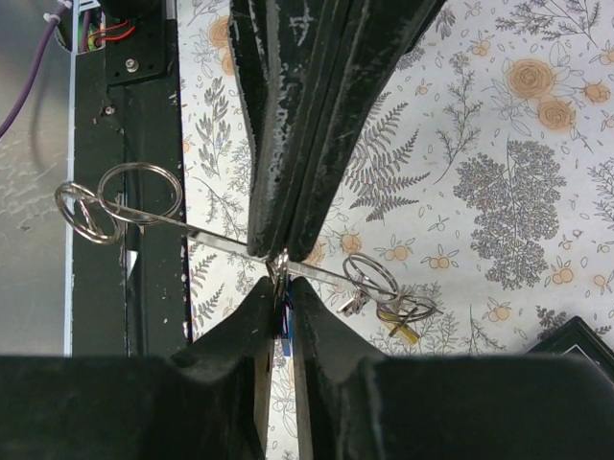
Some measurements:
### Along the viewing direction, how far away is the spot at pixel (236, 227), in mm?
394

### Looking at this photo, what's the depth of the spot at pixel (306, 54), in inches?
3.3

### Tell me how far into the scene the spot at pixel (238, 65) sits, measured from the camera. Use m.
0.122

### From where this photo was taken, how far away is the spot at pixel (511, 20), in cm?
40.0

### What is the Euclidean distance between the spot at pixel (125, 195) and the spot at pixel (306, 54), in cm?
38.1

